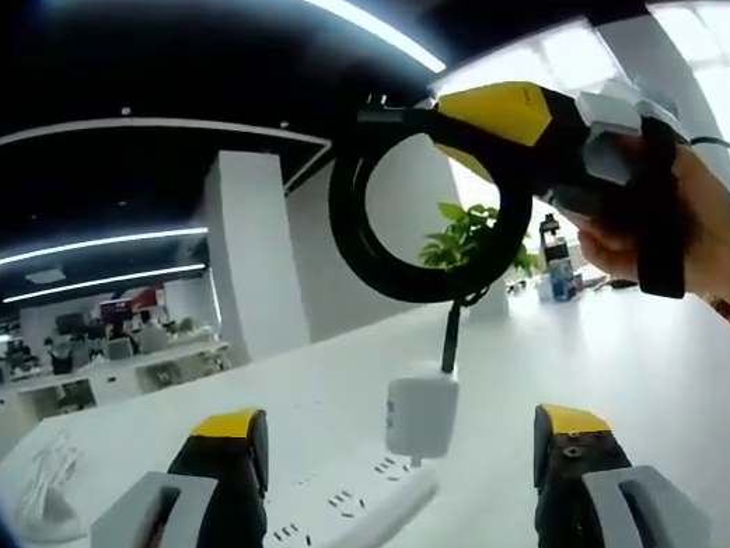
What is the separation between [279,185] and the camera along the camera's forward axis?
2953 millimetres

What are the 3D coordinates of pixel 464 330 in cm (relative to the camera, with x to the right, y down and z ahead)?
(24.8, 14.1, 70.7)

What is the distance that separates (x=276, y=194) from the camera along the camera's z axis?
291.1cm

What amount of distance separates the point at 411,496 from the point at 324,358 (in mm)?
628

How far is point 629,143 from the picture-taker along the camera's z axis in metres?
0.075

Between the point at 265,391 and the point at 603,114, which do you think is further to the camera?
the point at 265,391

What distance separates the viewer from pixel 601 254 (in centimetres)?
11.8

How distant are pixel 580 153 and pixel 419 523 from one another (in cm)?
22.3

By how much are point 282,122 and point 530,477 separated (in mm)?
3070

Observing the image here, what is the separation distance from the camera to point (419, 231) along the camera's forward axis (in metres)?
2.682

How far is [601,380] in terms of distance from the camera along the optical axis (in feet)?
0.752

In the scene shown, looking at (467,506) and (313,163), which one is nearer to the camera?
(467,506)

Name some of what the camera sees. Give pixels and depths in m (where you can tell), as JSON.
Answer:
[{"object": "strip", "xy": [339, 517], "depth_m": 0.135}, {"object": "bench", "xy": [659, 398]}, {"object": "charger", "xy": [418, 416], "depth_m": 0.120}, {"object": "coiled cable", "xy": [401, 223]}]

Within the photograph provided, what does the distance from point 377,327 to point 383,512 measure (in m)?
0.993

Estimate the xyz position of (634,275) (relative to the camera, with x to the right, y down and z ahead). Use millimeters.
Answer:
(137, 1, 106)

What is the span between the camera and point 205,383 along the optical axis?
0.688m

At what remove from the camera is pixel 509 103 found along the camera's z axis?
0.087m

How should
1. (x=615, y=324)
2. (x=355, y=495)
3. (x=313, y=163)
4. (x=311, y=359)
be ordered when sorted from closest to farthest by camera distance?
(x=355, y=495) < (x=615, y=324) < (x=311, y=359) < (x=313, y=163)
